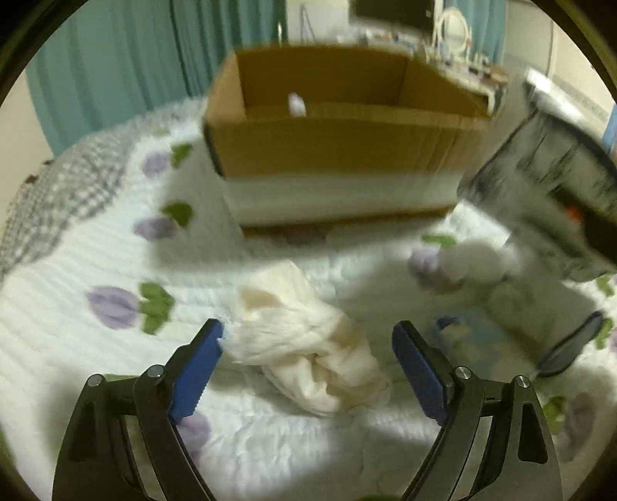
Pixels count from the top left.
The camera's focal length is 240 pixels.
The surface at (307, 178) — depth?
Maybe 136mm.
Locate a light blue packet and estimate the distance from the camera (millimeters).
(482, 339), 109mm
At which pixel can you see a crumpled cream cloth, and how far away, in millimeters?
(309, 347), 102mm
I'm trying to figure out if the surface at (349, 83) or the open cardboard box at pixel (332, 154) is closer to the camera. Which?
The open cardboard box at pixel (332, 154) is nearer the lens.
